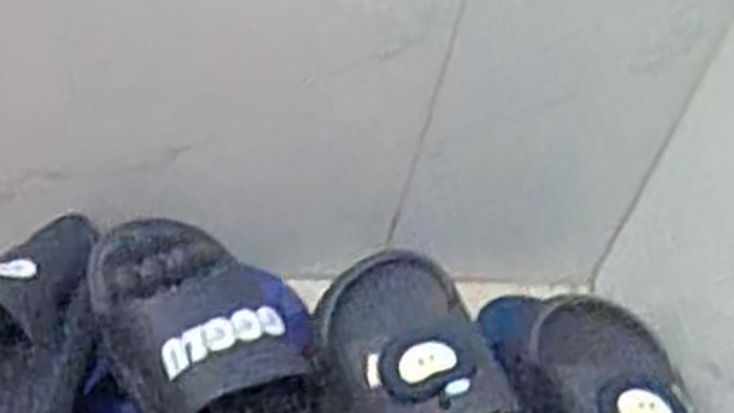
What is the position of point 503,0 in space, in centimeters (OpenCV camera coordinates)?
(8.3, -12.7, 73.9)

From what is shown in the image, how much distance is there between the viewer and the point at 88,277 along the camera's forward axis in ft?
2.43

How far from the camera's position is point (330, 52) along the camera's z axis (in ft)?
2.49

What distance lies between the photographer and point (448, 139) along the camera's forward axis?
0.82 metres

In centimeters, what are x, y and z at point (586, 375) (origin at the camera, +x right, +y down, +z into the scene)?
(13.4, 10.5, 71.7)

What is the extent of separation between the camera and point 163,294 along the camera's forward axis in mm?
749

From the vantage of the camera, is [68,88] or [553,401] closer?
[553,401]

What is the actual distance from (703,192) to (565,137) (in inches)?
4.02

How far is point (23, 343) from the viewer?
2.467 feet

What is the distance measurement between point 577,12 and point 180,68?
26.0 cm

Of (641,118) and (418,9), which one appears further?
(641,118)

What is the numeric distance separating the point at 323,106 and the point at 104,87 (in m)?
0.15

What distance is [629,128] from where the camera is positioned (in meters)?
0.83

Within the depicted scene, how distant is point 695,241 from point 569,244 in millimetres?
95

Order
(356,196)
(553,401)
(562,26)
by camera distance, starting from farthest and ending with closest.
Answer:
(356,196)
(562,26)
(553,401)

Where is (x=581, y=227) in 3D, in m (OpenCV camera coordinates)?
(0.160, 0.017, 0.889)

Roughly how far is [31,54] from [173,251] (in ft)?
0.54

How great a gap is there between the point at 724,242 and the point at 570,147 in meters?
0.12

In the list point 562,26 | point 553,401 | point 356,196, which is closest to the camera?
point 553,401

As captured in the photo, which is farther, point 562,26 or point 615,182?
point 615,182

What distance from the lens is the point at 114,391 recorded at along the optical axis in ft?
2.38

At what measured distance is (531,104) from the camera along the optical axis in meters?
0.81

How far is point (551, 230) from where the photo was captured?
0.89m
